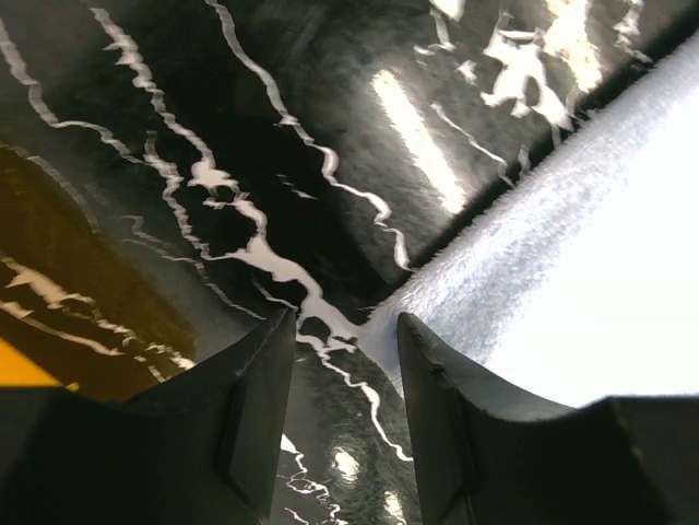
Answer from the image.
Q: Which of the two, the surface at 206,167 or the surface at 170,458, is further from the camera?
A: surface at 206,167
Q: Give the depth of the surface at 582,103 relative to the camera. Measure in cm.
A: 13.5
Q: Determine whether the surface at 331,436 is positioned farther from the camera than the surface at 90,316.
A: yep
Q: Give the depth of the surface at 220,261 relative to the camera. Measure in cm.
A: 14.0
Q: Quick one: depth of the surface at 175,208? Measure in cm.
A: 13.0
